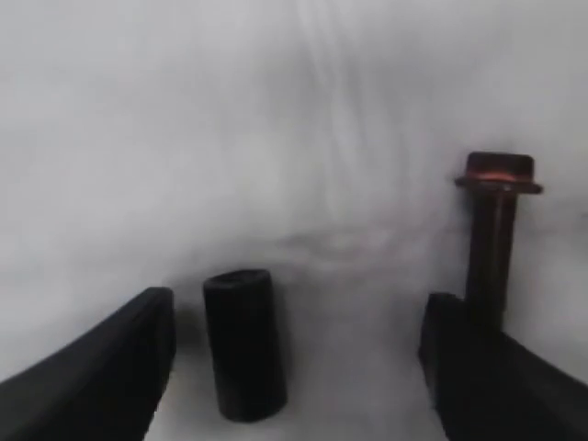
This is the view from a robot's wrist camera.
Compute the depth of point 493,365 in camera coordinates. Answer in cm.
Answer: 8.3 cm
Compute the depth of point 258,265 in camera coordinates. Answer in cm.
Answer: 12.5 cm
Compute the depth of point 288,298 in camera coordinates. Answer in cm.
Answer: 12.5 cm
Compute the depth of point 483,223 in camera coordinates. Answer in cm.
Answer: 11.3 cm
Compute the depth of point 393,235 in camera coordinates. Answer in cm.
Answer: 12.3 cm
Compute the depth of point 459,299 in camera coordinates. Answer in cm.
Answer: 12.3 cm
